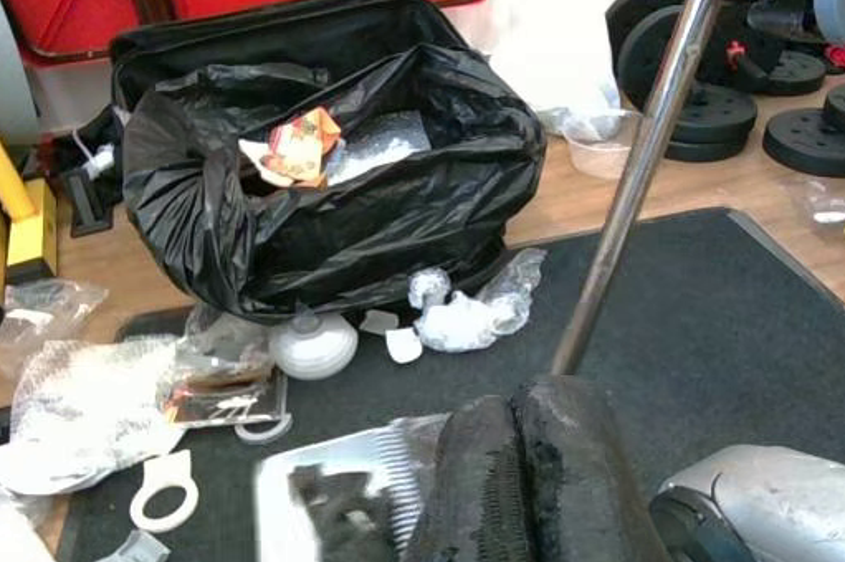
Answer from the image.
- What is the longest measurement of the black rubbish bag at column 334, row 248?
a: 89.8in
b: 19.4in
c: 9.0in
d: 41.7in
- b
